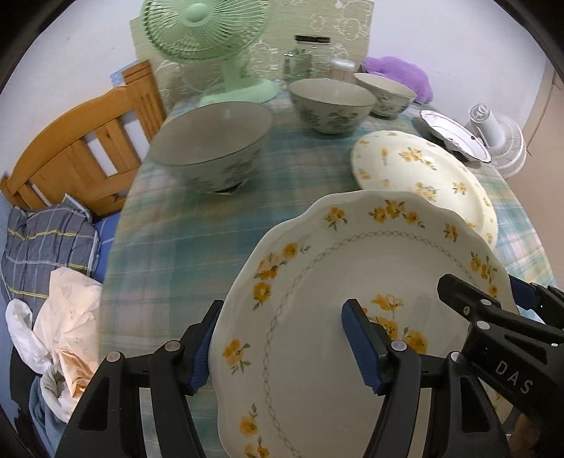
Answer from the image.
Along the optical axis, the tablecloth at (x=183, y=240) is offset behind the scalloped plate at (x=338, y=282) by 7.0 centimeters.
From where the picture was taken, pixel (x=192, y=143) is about 20.6 centimeters away.
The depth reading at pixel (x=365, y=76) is 31.7 centimeters.
